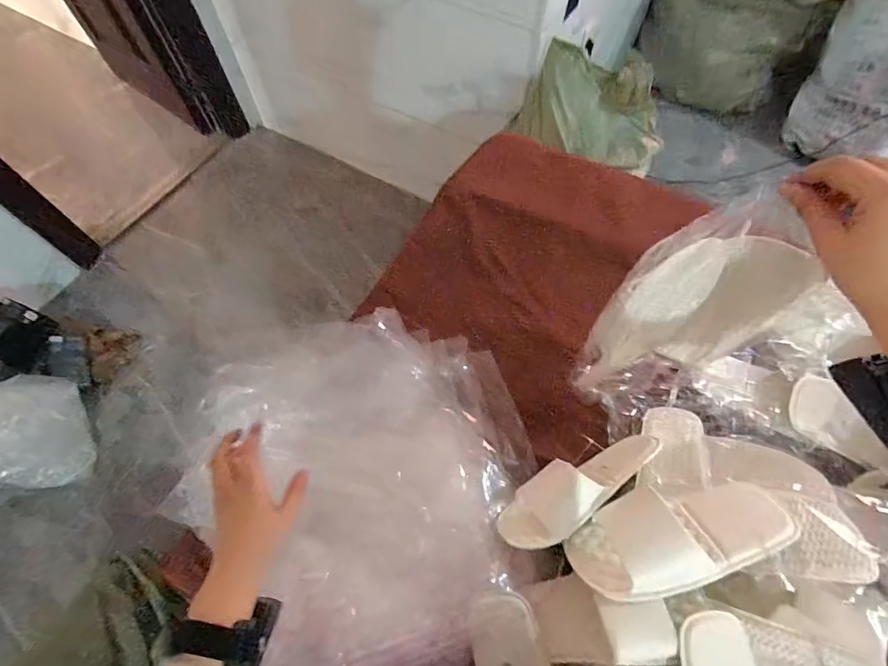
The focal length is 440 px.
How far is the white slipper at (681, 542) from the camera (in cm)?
51.7
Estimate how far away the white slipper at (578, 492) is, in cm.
57.6
